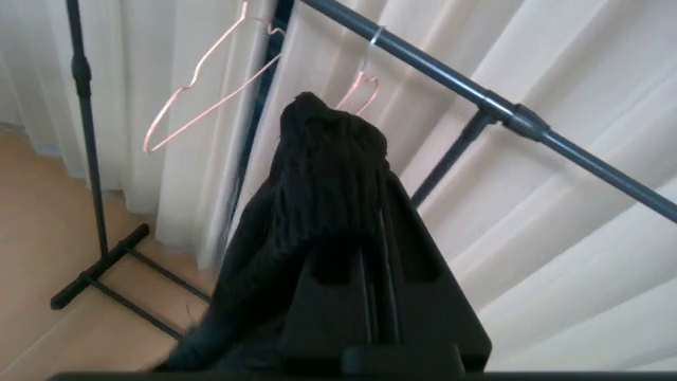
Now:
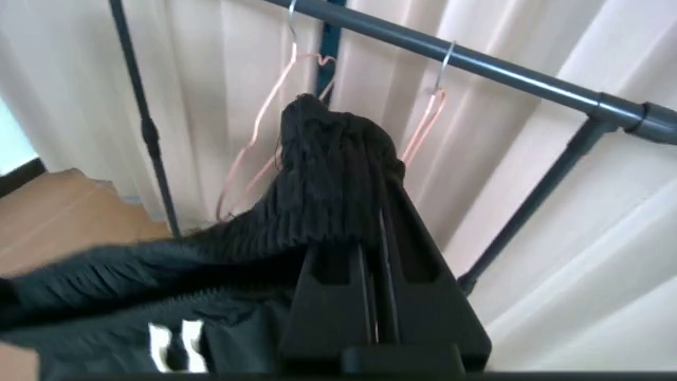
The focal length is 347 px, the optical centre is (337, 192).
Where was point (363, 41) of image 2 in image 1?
[312, 18]
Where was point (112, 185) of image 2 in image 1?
[25, 131]
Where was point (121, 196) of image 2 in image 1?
[34, 145]
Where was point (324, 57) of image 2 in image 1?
[273, 28]
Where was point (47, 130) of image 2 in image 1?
out of view
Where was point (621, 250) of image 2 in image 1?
[505, 242]
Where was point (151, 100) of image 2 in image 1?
[87, 38]
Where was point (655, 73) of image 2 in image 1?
[541, 93]
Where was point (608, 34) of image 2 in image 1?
[511, 52]
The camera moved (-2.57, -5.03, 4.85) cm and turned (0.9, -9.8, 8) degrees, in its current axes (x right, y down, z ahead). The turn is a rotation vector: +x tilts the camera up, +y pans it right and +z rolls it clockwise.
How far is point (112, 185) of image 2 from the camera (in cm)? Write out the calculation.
Match in image 1: (25, 131)
Lens distortion: small
Without the rotation = (25, 131) rotated by (-0.9, 9.8, -8) degrees = (115, 178)
Parallax in y = 178 - 185 = -7 px, too small to triangulate
Depth by eye ≈ 164.9 cm
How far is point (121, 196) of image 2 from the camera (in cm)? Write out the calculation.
Match in image 1: (34, 145)
Lens distortion: small
Without the rotation = (34, 145) rotated by (-0.9, 9.8, -8) degrees = (123, 189)
Parallax in y = 189 - 196 = -7 px, too small to triangulate
Depth by eye ≈ 160.5 cm
